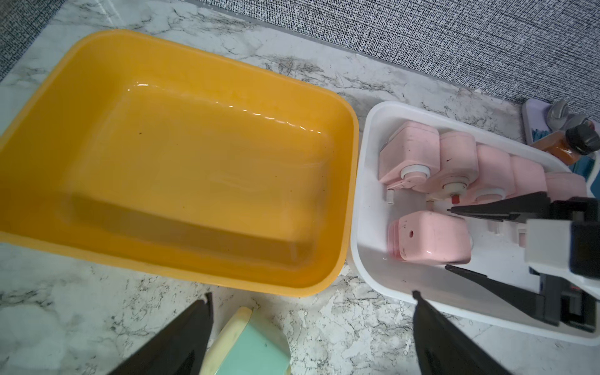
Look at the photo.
### Before grasping the yellow plastic box at (x=178, y=160), does the gripper need to go left? (yes/no)
yes

### Advance the TCP 500 millimetres along its approach direction: would it remain short of the yellow plastic box at (x=178, y=160)? (yes/no)
no

### side-to-side offset of the white plastic box at (x=394, y=112) from fingertips
I need it in millimeters. Tell me briefly.
I'd say 130 millimetres right.

